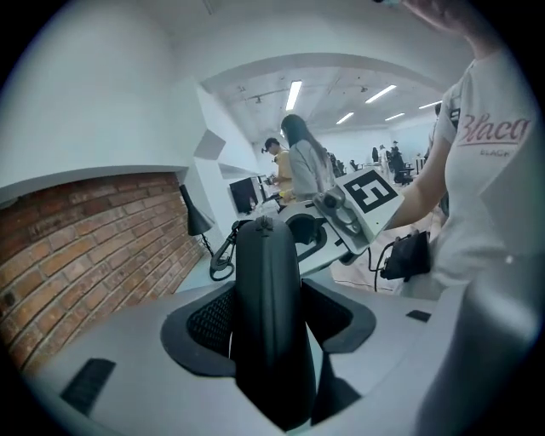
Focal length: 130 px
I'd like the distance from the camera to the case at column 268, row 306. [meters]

0.07 meters

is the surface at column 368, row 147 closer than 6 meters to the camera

Yes

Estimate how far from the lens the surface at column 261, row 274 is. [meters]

0.08 meters

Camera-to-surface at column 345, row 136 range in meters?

3.68 meters

